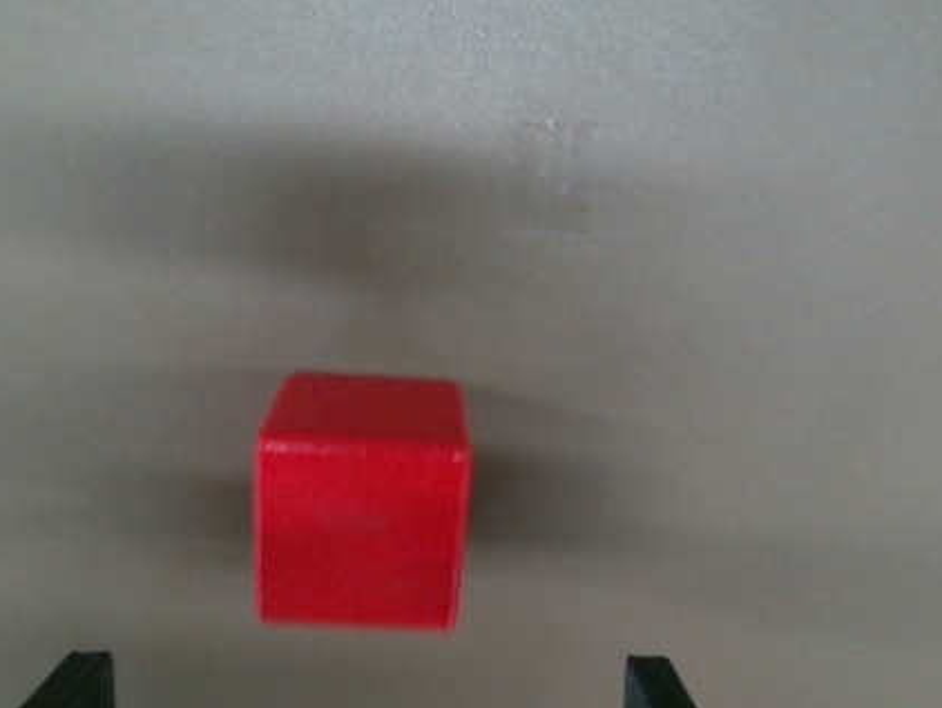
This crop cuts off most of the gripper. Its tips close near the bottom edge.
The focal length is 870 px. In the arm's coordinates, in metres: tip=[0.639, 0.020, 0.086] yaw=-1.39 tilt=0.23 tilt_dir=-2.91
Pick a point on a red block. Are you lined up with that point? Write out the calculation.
Red block: pixel (362, 458)
Going straight down, the gripper lands at: (381, 542)
Gap right in the picture ≈ -0.004 m
Gap up in the picture ≈ 0.022 m
Picture right, in the arm's axes = (cos(yaw), sin(yaw)) = (cos(-1.39), sin(-1.39)) = (0.180, -0.984)
Picture up, in the arm's axes = (-sin(yaw), cos(yaw)) = (0.984, 0.180)
Move = gap right × picture right + gap up × picture up = -0.004 × (0.180, -0.984) + 0.022 × (0.984, 0.180) = (0.021, 0.008) m
Goal = tip + move = (0.639, 0.020) + (0.021, 0.008) = (0.660, 0.028) m
Distance to move = √(0.021² + 0.008²) = 0.022 m
Lined up (within 0.02 m)? 0.022 ≥ 0.02, so no
